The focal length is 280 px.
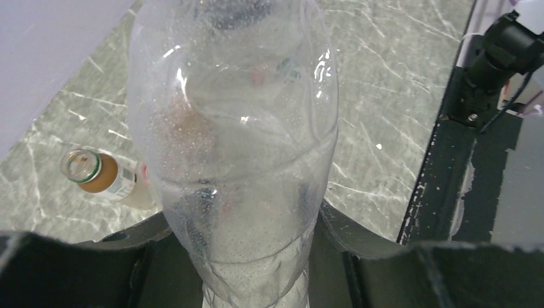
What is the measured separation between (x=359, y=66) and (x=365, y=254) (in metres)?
0.537

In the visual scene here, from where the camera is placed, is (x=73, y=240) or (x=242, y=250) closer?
(x=242, y=250)

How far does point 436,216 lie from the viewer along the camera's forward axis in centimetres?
42.3

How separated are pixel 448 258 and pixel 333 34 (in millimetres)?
609

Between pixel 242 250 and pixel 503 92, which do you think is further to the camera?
pixel 503 92

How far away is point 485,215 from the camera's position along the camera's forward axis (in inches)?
16.36

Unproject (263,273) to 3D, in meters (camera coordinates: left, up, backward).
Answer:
(0.002, -0.031, -0.072)

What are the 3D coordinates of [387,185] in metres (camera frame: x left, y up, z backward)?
(-0.189, -0.049, -0.449)

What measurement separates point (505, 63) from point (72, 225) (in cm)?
72.9

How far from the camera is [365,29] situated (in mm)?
571

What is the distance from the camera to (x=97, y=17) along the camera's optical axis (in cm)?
59.3

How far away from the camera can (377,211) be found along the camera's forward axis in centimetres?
43.6

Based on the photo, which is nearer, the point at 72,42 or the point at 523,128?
the point at 523,128

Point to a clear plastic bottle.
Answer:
(234, 128)

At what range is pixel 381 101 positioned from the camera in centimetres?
50.6

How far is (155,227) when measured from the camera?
0.084m

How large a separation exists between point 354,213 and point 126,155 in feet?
1.355

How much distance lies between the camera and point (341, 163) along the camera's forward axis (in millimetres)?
469
